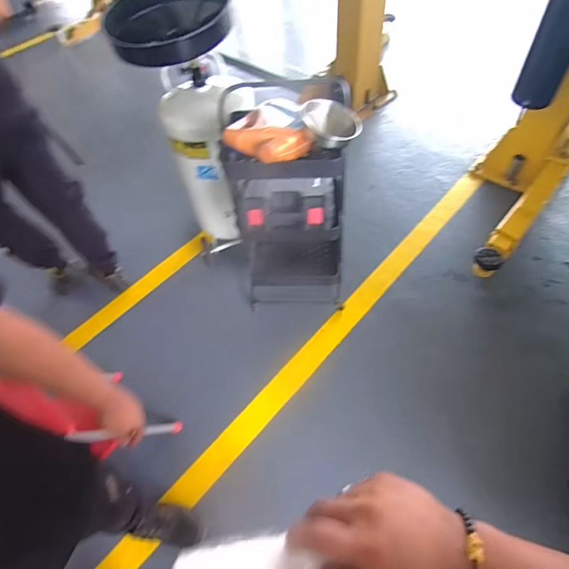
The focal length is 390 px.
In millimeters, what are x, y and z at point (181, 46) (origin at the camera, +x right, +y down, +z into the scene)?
(-318, -739, 1210)

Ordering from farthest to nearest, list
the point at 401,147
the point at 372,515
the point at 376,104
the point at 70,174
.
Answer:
the point at 376,104, the point at 401,147, the point at 70,174, the point at 372,515

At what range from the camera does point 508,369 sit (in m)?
1.566

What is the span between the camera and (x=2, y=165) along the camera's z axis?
142.3 cm

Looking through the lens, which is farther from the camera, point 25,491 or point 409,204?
point 409,204

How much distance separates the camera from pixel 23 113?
4.393 ft

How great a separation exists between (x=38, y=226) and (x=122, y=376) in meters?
0.717

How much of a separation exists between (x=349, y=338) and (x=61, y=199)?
1348mm

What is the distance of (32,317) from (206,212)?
3.031 ft

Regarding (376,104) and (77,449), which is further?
(376,104)

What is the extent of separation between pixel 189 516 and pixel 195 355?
0.650 meters

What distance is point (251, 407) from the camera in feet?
5.406

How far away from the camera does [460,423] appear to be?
160.6 centimetres

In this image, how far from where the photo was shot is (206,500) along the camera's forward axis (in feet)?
4.585

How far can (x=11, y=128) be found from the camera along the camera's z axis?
135.0cm

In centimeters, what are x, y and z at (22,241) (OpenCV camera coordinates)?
(-108.9, -17.8, 162.4)

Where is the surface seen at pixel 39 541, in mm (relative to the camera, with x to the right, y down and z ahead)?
(-399, 417, 634)

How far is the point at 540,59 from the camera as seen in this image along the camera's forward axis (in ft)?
4.968

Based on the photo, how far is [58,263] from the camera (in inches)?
68.49

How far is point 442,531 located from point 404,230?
1776 millimetres

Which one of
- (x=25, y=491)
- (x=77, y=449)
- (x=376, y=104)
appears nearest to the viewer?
(x=25, y=491)

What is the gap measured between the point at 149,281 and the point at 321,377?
921mm

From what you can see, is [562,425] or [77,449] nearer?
[77,449]
